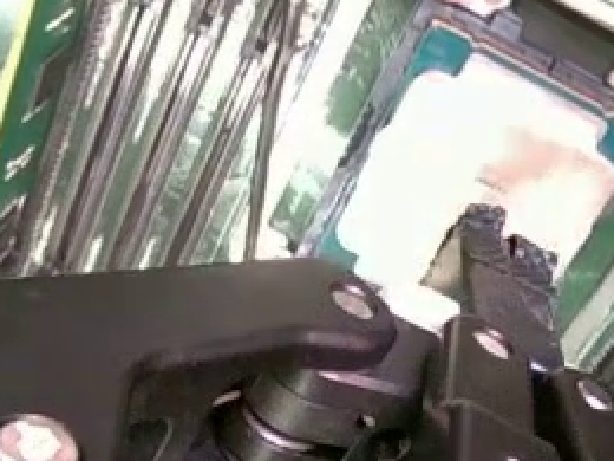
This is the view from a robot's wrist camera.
Point (612, 22) is more remote from the camera than point (100, 339) by 2.9 in.
The distance from the camera to point (558, 22) is 6.5 in.
Seen from the camera, point (416, 159) lies at a depth of 6.8 in.
Point (100, 339) and point (534, 263) are 3.4 in apart.
Relative to the camera, point (534, 263) sits at a depth of 6.0 in.
Point (565, 147) and point (558, 22) are 0.9 in apart.
The depth of point (565, 147) is 6.6 in.
The range from the camera to point (185, 1) is 6.7 in.
